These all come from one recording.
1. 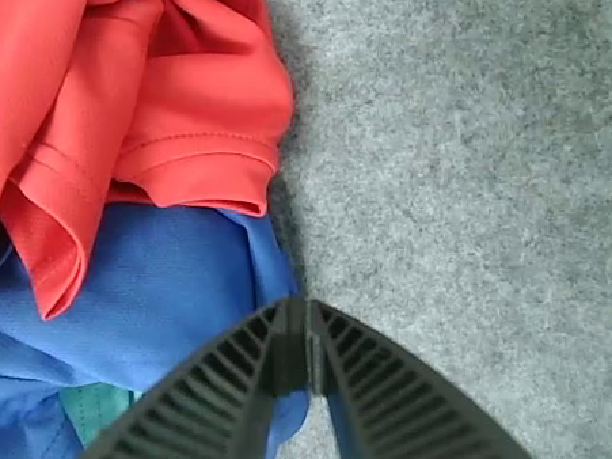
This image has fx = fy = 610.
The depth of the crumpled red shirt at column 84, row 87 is 19.8 centimetres.
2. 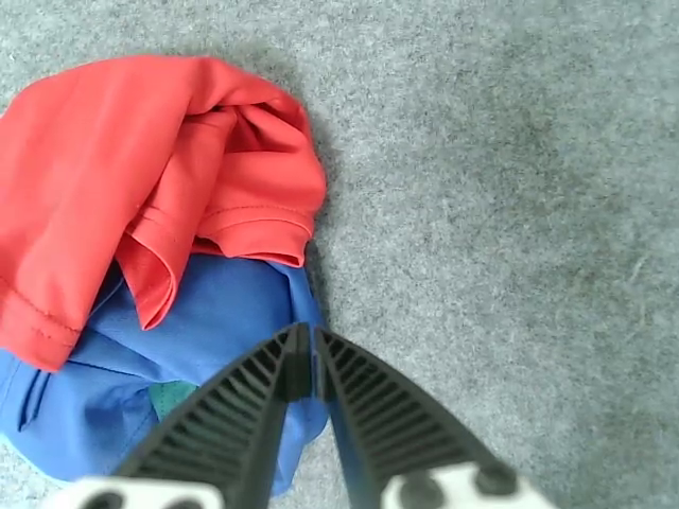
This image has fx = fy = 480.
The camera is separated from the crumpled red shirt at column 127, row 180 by 20.7 centimetres.
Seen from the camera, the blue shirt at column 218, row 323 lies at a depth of 22.1 centimetres.
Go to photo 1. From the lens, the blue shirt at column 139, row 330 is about 20.4 centimetres away.
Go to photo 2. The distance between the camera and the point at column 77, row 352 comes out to 20.7 centimetres.
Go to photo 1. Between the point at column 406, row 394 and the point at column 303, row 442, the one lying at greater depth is the point at column 303, row 442.
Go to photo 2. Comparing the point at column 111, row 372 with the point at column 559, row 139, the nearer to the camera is the point at column 111, row 372.
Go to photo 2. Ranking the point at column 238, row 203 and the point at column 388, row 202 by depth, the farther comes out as the point at column 388, row 202.
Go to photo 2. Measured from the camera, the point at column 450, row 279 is 27.6 centimetres away.
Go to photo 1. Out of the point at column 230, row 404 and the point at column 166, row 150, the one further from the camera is the point at column 166, row 150.
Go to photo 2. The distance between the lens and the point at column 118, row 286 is 21.9 centimetres.
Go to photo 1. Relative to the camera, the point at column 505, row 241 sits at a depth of 25.6 centimetres.
